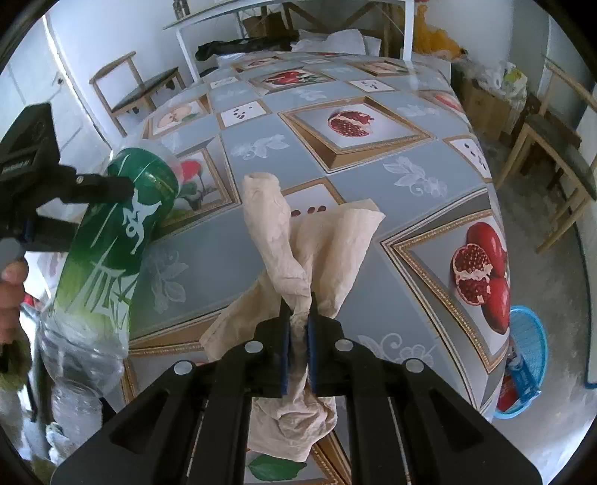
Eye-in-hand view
Relative to the camera, the table at (x=373, y=157) sits at a depth of 18 cm.
Between point (x=381, y=138) and the bottle at (x=111, y=238), the distance is 24 cm.
The difference in camera distance, point (x=283, y=96) minus point (x=218, y=213), is 10 cm.
Seen from the camera, the bottle at (x=111, y=238) lies at a depth of 11 cm.
Measured point to point, the table at (x=373, y=157) and point (x=405, y=130) are 7 cm apart.
Along the camera's viewing axis, point (x=381, y=138) is 20 cm out.
